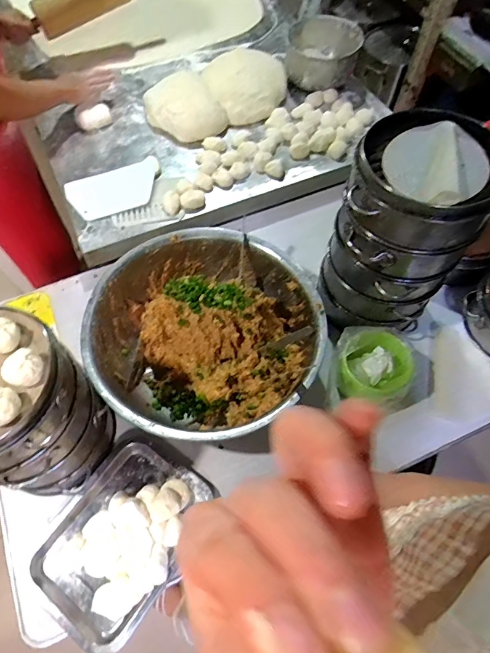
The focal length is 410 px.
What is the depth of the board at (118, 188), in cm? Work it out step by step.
Edges: (66, 200), (160, 169)
Physical size ~ 20.9 cm
Size in the image = sqrt((160 - 66)**2 + (200 - 169)**2) = 99 px
Distance = focal length * physical size / size in the image = 410 * 20.9 / 99 = 86.6 cm
